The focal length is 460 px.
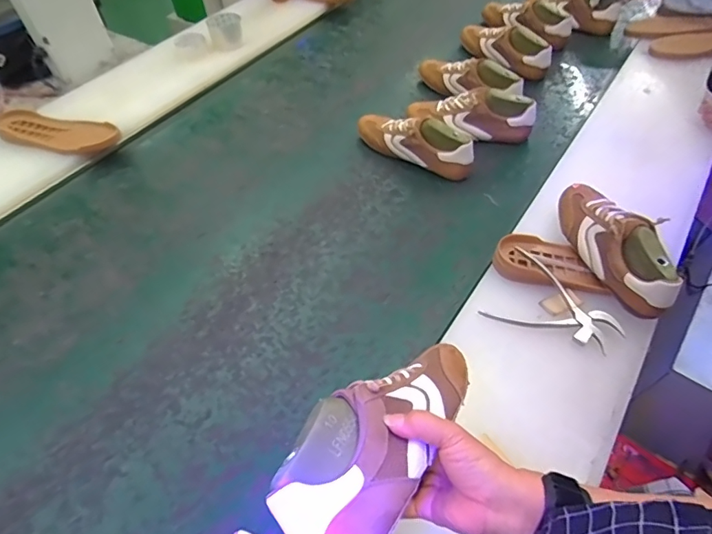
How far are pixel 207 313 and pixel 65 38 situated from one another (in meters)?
0.859

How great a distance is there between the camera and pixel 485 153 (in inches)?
40.24

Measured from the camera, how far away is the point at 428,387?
445mm

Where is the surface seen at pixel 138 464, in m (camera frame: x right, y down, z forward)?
(-0.294, 0.267, 0.629)

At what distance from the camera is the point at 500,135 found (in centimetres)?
105.4

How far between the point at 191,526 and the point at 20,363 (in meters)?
0.399

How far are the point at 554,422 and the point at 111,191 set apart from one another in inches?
36.74

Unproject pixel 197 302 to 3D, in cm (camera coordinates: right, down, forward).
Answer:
(-27.3, 6.1, 80.3)

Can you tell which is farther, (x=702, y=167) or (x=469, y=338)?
(x=702, y=167)

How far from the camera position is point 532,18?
1292 mm

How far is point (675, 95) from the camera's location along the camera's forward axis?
103.8 centimetres

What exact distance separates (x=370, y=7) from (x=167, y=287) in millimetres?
1160

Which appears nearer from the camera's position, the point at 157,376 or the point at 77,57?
the point at 157,376

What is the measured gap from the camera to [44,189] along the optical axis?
961 mm

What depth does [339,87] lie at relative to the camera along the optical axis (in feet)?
4.054

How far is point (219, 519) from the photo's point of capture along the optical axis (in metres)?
0.579

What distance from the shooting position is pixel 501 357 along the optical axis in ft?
2.154

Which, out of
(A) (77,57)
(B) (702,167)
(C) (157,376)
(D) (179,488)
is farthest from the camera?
(A) (77,57)

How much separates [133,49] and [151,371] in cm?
110.8

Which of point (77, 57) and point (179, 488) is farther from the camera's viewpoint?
point (77, 57)

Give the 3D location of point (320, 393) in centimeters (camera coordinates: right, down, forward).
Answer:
(-5.2, 18.6, 68.4)

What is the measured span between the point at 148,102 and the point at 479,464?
116.2 cm

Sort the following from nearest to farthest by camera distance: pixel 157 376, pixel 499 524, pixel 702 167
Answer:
pixel 499 524, pixel 157 376, pixel 702 167
